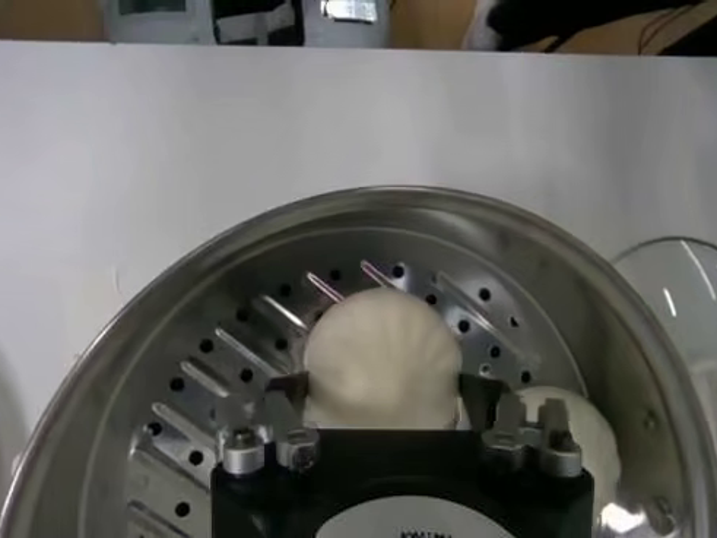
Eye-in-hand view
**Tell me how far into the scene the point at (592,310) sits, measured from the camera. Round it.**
0.24 meters

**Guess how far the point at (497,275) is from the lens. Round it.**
0.28 meters

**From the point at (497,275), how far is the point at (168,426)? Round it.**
0.19 meters

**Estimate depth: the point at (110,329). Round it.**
0.17 meters

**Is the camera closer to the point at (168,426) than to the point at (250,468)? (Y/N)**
N

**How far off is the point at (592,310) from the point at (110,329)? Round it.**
0.22 meters

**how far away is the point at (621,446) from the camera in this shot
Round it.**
0.26 meters

